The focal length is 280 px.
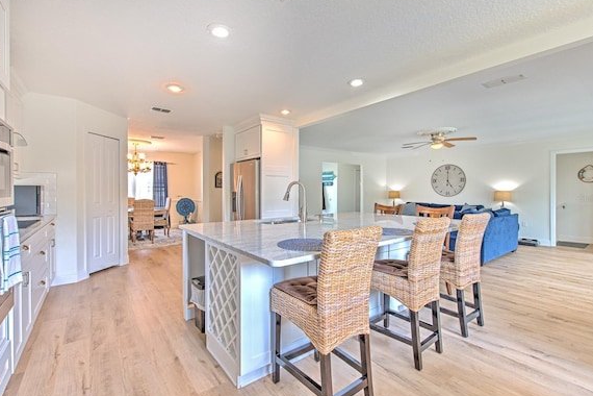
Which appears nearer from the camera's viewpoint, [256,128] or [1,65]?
[1,65]

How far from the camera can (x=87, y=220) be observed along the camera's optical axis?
3.69 m

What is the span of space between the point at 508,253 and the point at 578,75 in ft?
11.7

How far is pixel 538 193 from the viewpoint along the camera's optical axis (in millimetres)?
6537

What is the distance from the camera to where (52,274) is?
122 inches

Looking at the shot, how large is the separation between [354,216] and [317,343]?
2.39 meters

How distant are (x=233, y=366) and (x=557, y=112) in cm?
542

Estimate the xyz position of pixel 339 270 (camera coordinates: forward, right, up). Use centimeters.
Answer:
(137, 20, -35)

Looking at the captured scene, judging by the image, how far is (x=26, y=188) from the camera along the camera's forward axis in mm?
3139

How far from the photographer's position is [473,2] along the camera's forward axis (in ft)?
5.88

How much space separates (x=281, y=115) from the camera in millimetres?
4333

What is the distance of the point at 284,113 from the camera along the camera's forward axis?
4210 millimetres

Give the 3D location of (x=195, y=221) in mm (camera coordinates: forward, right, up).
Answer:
(8726, -3206, -730)

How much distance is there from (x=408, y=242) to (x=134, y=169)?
6233mm

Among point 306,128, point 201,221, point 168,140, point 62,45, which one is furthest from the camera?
point 201,221

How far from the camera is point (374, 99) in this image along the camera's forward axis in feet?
11.0

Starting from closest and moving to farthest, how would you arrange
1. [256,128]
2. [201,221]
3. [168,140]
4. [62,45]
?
1. [62,45]
2. [256,128]
3. [168,140]
4. [201,221]

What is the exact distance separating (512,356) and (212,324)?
6.96 feet

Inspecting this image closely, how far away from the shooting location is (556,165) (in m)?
6.72

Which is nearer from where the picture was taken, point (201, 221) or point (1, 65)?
point (1, 65)

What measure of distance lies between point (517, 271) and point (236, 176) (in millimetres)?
4558

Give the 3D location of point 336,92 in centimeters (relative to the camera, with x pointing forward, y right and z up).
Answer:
(333, 46, 124)

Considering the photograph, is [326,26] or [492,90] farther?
[492,90]
